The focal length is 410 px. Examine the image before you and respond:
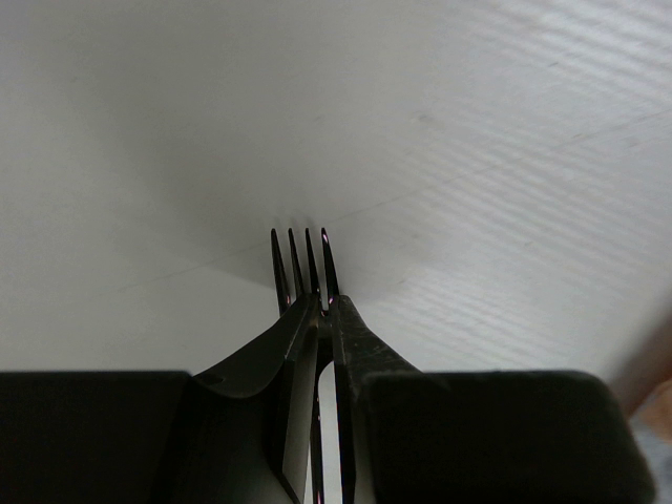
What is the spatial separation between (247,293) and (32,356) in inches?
4.25

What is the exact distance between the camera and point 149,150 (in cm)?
13.1

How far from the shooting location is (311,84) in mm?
117

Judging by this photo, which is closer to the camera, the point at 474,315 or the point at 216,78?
the point at 216,78

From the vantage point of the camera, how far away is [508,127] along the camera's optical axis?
0.385ft

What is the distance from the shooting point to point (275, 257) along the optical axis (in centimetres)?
14.3

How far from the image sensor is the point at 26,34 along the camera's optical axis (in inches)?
4.68

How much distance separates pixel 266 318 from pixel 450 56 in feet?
0.351

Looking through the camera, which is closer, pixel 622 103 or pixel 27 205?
pixel 622 103

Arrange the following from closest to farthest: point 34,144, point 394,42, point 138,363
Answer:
point 394,42
point 34,144
point 138,363

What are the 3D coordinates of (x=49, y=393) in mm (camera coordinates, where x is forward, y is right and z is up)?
(33, -23, -11)

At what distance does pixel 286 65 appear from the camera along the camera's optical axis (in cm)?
11.6

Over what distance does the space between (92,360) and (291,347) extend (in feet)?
0.416

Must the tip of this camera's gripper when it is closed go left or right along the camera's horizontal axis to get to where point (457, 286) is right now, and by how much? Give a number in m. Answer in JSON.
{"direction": "right", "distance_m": 0.047}

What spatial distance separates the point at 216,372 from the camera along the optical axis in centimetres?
7.8

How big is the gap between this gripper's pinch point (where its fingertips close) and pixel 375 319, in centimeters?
2.0

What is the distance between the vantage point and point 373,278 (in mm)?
144

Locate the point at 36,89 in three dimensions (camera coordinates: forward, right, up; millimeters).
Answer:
(126, -94, 52)

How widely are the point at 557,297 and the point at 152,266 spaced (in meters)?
0.144

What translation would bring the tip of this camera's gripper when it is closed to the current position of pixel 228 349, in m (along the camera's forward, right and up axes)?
(0.015, -0.039, -0.020)

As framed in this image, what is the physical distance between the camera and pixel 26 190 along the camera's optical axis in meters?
0.142

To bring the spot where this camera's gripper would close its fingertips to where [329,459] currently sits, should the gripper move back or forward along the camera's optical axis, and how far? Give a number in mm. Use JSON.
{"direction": "forward", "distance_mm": 40}

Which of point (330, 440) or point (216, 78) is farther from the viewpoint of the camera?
point (330, 440)

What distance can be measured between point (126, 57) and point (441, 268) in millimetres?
117

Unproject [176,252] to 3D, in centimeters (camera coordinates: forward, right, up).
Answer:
(14.7, -5.8, 0.2)

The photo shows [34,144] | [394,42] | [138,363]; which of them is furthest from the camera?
[138,363]

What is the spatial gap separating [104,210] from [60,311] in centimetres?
5.4
